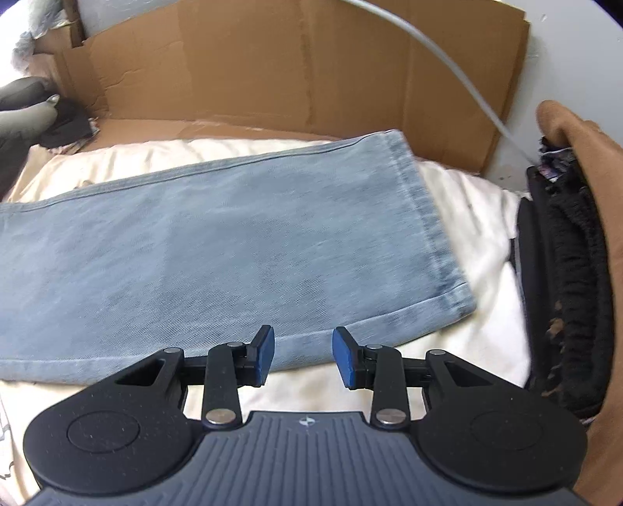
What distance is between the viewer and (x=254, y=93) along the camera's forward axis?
0.333 meters

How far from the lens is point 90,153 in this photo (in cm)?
36.0

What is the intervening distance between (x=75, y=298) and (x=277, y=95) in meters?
0.327

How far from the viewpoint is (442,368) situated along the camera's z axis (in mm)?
78

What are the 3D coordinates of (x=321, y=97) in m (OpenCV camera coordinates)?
(0.010, -0.202, 0.305)

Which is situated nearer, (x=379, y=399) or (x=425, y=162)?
(x=379, y=399)

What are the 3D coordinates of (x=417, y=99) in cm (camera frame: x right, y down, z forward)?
(11.1, -17.9, 26.0)

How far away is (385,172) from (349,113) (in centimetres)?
11.1

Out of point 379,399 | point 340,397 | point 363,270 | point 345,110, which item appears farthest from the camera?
point 345,110

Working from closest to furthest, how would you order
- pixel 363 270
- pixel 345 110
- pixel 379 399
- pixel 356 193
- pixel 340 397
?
pixel 379 399, pixel 340 397, pixel 363 270, pixel 356 193, pixel 345 110

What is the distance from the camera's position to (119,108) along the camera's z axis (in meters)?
0.443

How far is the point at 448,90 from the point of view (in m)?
0.234

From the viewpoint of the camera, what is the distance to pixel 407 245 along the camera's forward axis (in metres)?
0.222

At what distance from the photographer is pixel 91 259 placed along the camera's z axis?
227 mm

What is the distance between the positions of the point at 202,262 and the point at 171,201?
9.3 centimetres

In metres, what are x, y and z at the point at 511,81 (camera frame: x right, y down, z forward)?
(0.192, -0.180, 0.189)

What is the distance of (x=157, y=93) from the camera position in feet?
1.259

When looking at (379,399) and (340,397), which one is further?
(340,397)

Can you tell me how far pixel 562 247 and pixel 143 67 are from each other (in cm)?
60.7

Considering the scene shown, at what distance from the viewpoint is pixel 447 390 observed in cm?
6.5

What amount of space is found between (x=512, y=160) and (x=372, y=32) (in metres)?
0.209

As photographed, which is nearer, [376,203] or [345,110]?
[376,203]

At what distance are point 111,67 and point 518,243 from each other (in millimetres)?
696
